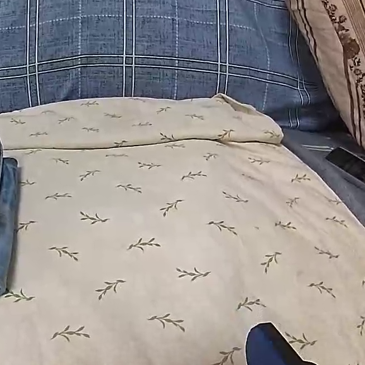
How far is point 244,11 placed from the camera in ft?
1.72

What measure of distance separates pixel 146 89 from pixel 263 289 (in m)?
0.37

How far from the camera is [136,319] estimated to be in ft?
0.78

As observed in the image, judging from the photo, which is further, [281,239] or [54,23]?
[54,23]

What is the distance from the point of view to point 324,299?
268mm

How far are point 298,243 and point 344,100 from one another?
0.26 metres

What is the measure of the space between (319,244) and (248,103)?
1.013ft

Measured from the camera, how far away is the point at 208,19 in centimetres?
51.8

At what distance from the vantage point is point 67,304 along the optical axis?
238 mm

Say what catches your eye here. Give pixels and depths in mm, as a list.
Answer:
- large blue plaid pillow (72, 9): 479 mm
- bare quilt (151, 288): 260 mm

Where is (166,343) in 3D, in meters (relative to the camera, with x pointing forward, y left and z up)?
(0.223, 0.007, -0.111)

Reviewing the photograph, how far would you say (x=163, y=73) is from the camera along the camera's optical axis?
0.53 metres

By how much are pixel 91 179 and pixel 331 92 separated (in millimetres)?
372

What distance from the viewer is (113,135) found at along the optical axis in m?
0.44

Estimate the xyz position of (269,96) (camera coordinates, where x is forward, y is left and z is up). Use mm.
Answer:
(564, -153, 147)

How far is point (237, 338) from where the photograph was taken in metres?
0.23

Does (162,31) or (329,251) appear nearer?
(329,251)

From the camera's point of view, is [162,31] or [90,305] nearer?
[90,305]
